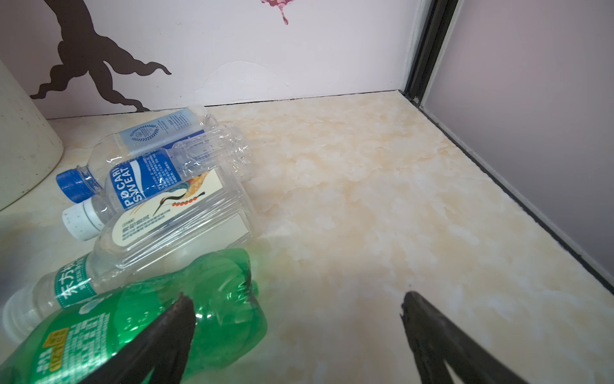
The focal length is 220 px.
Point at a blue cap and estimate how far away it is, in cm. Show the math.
Pixel: (71, 181)
Endpoints: (64, 193), (83, 179)
Size in pixels = sqrt((83 - 64)**2 + (193 - 179)**2) = 24 px
Actual size ~ 2.2 cm
Depth = focal length * actual size / size in pixels = 220 * 2.2 / 24 = 20.2 cm
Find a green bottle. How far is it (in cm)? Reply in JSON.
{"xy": [82, 335], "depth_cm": 10.3}
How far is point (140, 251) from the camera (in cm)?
15.0
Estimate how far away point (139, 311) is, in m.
0.111
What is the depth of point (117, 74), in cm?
39.5
